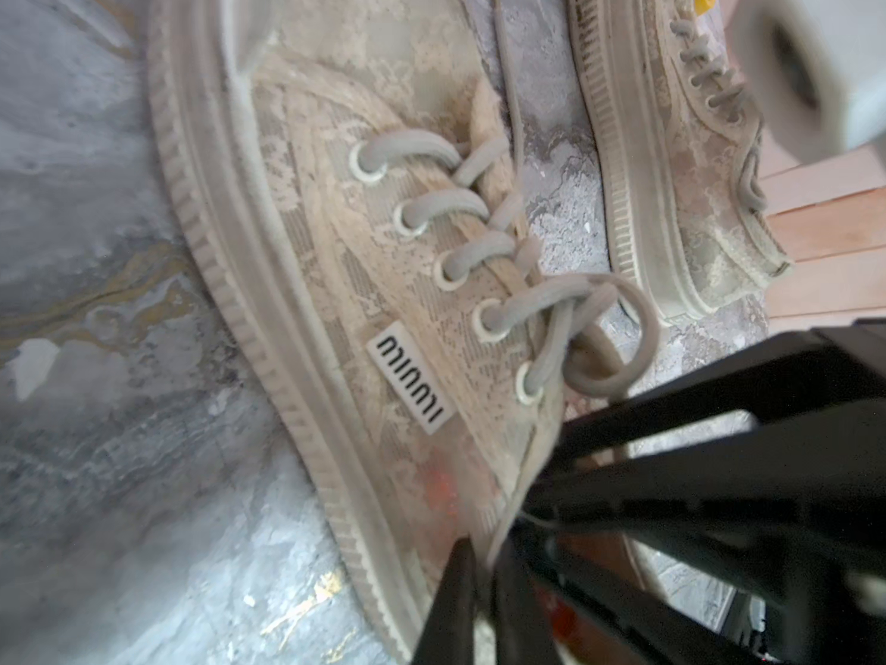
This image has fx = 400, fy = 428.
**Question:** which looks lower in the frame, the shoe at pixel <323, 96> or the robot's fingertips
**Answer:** the robot's fingertips

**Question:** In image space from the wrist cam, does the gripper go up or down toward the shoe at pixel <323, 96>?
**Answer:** up

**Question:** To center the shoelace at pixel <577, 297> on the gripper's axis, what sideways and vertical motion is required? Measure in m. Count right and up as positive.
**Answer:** 0.022, 0.049

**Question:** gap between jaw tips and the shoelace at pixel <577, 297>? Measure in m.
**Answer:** 0.061

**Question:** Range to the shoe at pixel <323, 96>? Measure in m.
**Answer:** 0.094

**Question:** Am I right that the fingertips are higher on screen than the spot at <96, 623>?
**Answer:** yes

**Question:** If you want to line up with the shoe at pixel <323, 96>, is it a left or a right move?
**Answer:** left

